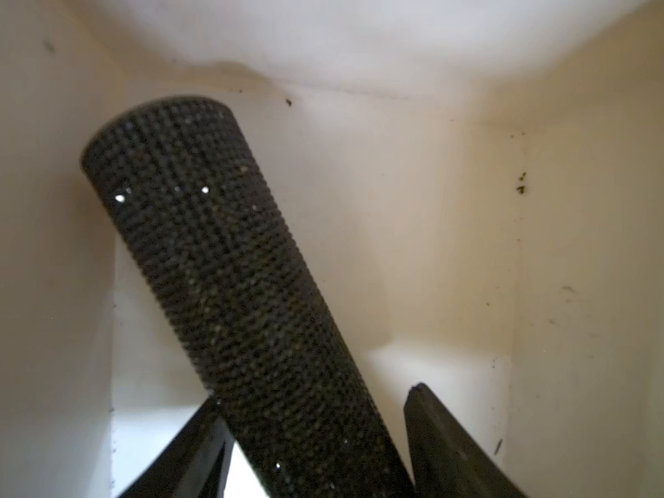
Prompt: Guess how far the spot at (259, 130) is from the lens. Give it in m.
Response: about 0.102 m

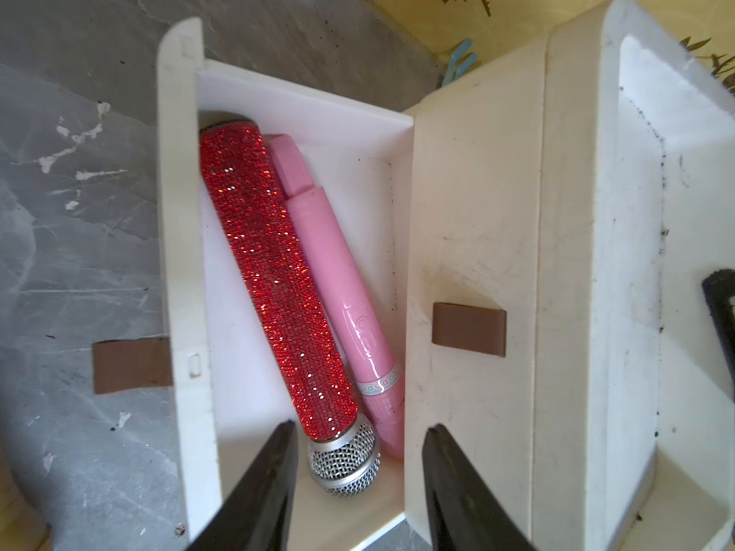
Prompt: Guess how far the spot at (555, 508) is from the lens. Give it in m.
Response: about 0.133 m

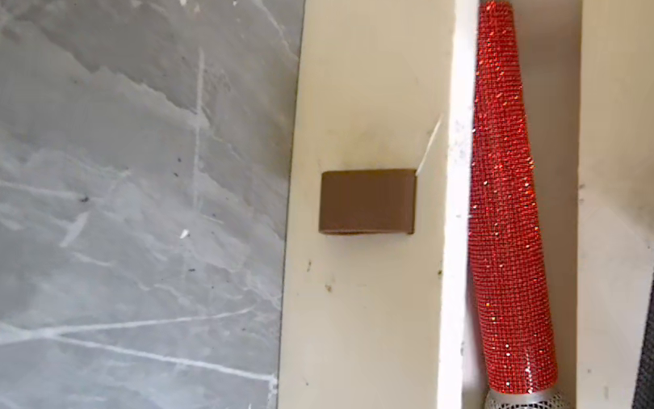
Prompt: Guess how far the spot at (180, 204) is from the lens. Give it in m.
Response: about 0.190 m

